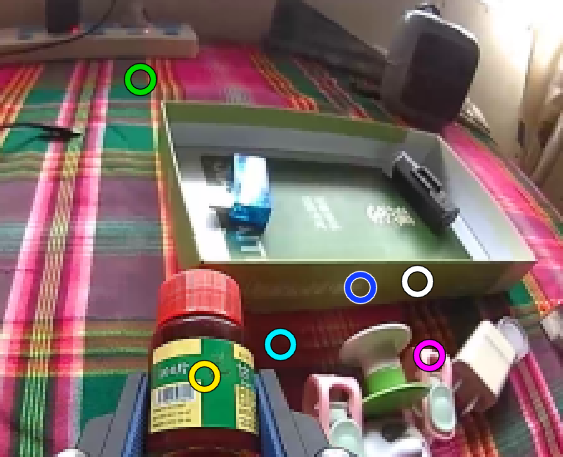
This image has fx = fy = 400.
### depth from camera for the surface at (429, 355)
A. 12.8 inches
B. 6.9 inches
B.

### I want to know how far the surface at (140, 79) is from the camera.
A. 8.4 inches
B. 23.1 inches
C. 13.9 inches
C.

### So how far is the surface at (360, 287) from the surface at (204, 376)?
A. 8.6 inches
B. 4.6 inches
B.

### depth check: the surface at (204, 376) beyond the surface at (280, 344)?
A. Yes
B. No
B.

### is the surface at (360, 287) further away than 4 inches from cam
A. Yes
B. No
A.

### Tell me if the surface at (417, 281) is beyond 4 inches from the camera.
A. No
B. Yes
B.

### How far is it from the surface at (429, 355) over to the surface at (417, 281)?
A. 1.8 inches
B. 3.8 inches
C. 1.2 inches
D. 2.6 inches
A.

